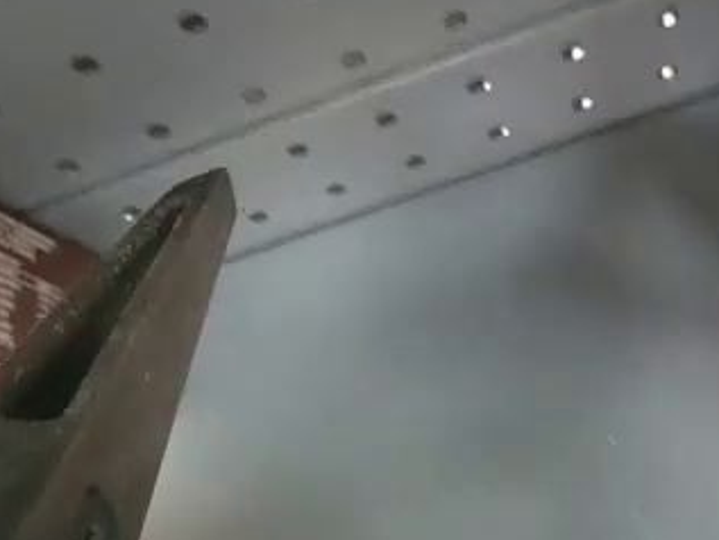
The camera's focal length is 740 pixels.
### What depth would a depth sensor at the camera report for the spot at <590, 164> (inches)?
7.7 inches

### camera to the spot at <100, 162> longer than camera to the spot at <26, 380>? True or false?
True

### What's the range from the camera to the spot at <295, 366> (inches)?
8.1 inches

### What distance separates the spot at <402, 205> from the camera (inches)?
8.2 inches

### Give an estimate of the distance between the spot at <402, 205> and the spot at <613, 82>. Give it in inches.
2.6 inches

